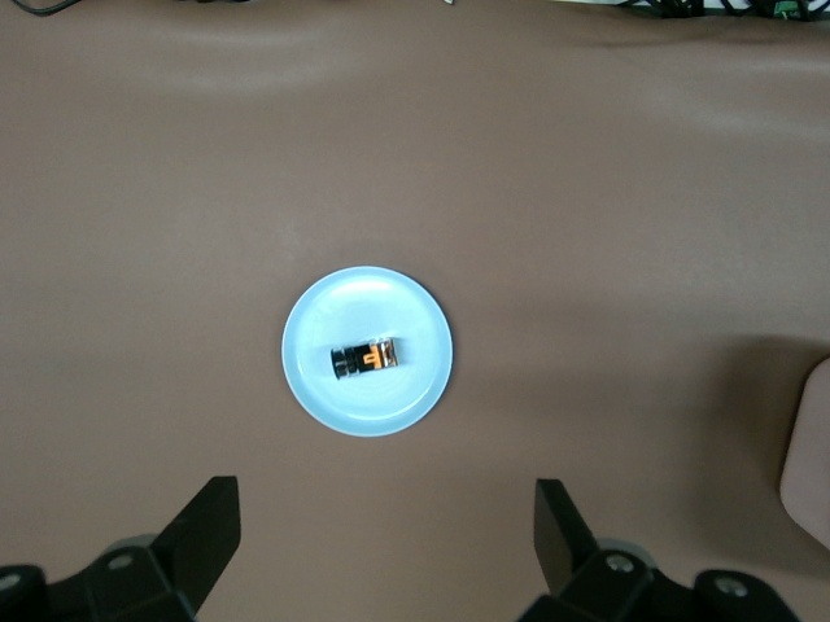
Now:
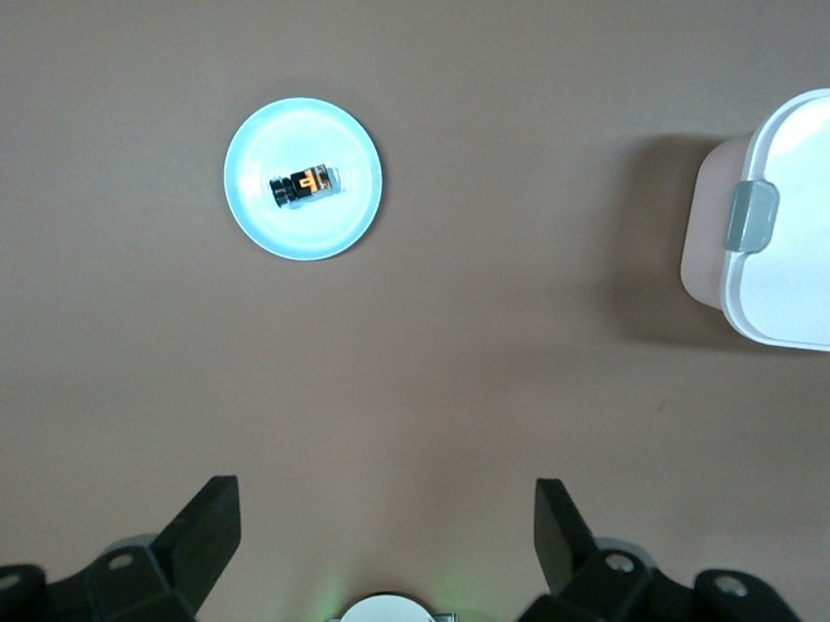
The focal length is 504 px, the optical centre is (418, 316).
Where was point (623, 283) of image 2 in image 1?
[711, 492]
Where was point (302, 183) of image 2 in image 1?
[366, 359]
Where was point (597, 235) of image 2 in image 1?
[684, 436]
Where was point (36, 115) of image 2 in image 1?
[104, 257]
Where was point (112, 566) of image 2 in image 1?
on the gripper
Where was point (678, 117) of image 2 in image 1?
[785, 318]
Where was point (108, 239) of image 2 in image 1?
[153, 385]
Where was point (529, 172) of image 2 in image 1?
[613, 363]
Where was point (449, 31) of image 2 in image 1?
[538, 210]
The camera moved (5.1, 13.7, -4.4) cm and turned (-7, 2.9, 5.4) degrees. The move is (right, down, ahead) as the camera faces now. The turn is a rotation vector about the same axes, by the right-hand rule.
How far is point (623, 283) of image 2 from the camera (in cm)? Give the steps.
Same point in image 1: (711, 492)
Lens distortion: small
With the camera's turn undone = (711, 492) rotated by (7, -2.9, -5.4) degrees = (681, 397)
Parallax in y = 397 − 283 = 114 px
Pixels from centre = 397 − 316 = 81 px
Depth = (focal length × move down − pixels from centre × move ahead) ÷ parallax = (504 × 13.7 − 81 × (-4.4)) ÷ 114 = (6904.8 − (-356.4)) ÷ 114 = 7261.2 ÷ 114 = 63.7 cm
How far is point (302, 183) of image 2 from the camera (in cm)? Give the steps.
Same point in image 1: (366, 359)
Lens distortion: small
With the camera's turn undone = (366, 359) rotated by (7, -2.9, -5.4) degrees = (342, 303)
Parallax in y = 303 − 183 = 120 px
Pixels from centre = 303 − 316 = -13 px
Depth = (focal length × move down − pixels from centre × move ahead) ÷ parallax = (504 × 13.7 − (-13) × (-4.4)) ÷ 120 = (6904.8 − 57.2) ÷ 120 = 6847.6 ÷ 120 = 57.1 cm
